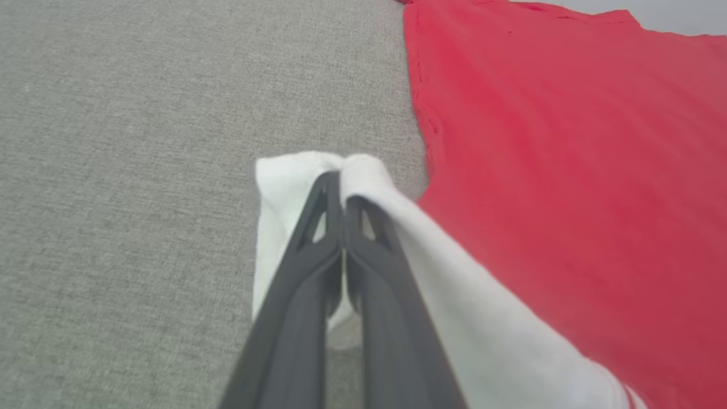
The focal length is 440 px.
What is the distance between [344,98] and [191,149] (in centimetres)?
9.1

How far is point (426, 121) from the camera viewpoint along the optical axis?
0.781 feet

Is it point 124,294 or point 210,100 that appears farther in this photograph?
point 210,100

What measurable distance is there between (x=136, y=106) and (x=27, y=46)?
99mm

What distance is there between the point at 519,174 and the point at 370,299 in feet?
0.57

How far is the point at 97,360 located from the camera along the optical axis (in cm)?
15.6

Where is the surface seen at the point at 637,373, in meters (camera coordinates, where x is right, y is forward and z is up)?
(0.104, 0.169, -0.064)

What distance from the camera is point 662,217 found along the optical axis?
223mm

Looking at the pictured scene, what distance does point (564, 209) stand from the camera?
0.710ft

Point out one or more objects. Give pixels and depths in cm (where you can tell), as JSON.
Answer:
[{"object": "sleeve", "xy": [298, 176]}, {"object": "grey cushion", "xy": [16, 158], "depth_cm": 19.7}]

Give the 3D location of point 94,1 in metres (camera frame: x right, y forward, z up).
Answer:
(-0.194, 0.291, 0.146)

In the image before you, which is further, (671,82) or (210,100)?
(671,82)

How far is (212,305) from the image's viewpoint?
6.74 inches

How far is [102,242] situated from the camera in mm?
178

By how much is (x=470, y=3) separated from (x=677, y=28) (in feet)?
1.44

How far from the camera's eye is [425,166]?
225 mm

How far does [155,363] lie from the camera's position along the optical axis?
0.519 feet

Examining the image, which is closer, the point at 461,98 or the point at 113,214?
the point at 113,214
